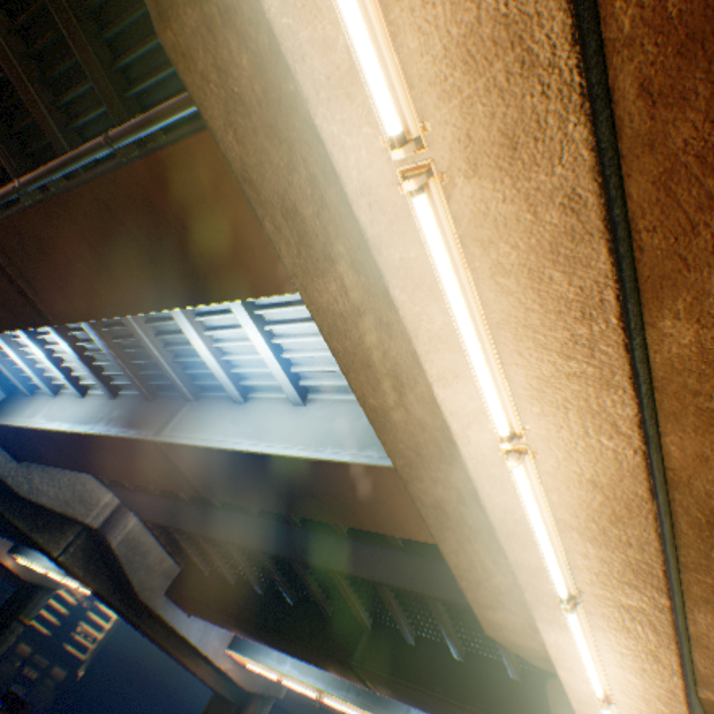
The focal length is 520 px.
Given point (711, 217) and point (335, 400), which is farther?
point (335, 400)

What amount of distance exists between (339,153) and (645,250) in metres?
2.12

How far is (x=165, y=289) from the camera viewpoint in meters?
7.64

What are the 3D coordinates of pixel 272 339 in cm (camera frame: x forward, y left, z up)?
(990, 162, 35)

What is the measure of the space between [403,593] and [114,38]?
15509mm

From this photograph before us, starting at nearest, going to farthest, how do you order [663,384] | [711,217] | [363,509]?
[711,217]
[663,384]
[363,509]

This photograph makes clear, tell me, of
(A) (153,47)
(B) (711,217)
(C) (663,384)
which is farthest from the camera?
(A) (153,47)

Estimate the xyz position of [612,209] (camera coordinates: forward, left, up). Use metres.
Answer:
(3.00, -1.47, 0.85)

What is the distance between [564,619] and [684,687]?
56.5 inches

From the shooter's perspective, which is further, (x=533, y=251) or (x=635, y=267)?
(x=635, y=267)

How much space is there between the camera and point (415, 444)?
6074mm

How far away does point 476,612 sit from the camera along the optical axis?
8453 millimetres

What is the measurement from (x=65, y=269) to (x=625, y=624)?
926 centimetres

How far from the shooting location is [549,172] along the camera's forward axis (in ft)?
9.12

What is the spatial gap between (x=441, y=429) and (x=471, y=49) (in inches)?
154

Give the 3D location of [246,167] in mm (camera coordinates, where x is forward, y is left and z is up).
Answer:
(4417, 948, 1630)

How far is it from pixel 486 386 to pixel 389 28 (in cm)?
240

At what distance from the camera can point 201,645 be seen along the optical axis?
82.7 feet

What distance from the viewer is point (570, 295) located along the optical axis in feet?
10.6

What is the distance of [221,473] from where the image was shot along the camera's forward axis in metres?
11.5

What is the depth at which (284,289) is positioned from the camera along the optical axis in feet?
21.4

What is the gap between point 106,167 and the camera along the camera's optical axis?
7701mm

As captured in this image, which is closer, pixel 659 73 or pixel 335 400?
pixel 659 73
